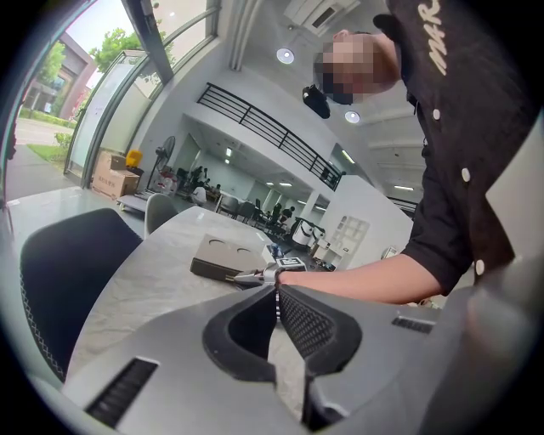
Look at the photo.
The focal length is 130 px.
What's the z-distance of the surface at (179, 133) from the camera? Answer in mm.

It's roughly 3048 millimetres from the lens.

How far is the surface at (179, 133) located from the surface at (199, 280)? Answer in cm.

That's roughly 483.2 centimetres.

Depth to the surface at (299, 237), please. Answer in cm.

Roughly 419.9 centimetres.

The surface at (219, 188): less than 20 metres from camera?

Yes

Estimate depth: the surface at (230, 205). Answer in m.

I'd say 3.113 metres.

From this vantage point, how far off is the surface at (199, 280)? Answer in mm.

Roughly 295 millimetres.

